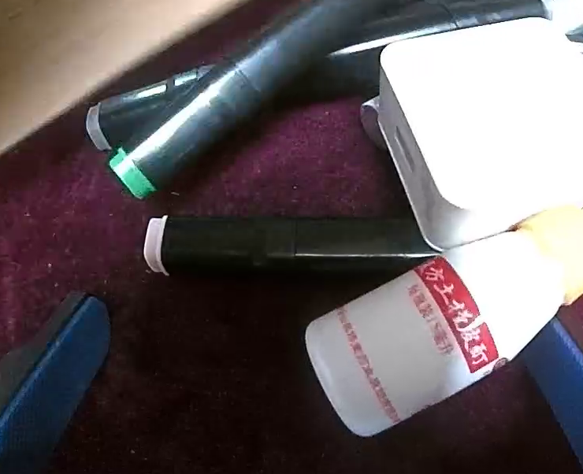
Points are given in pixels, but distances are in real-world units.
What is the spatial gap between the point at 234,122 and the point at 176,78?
3.2 cm

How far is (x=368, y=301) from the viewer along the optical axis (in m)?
0.090

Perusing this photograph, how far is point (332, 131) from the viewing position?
0.138m

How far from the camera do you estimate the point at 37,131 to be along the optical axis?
14.2cm

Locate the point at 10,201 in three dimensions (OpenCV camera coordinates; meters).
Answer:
(-0.086, -0.007, 0.132)

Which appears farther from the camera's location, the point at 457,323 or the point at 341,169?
the point at 341,169

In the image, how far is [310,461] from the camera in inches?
4.02

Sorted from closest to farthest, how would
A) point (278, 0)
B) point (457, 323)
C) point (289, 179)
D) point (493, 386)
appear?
point (457, 323), point (493, 386), point (289, 179), point (278, 0)

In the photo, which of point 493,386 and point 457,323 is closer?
point 457,323

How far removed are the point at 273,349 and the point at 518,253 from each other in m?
0.059

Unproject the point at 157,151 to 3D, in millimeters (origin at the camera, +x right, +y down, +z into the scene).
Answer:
(-30, -18, 104)

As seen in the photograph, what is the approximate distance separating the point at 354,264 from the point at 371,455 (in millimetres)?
44

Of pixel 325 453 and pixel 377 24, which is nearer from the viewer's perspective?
pixel 325 453

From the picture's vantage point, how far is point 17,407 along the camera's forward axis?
7.4 centimetres

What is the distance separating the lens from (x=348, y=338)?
0.086m

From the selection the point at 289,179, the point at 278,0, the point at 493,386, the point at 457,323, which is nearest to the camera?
the point at 457,323

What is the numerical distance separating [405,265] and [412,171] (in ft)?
0.068

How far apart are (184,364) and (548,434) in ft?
0.292

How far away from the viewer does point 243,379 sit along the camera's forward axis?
0.111 meters

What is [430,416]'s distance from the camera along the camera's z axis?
105 mm

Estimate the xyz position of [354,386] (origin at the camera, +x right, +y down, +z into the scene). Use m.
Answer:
(0.011, 0.027, 0.083)

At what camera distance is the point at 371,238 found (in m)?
0.105
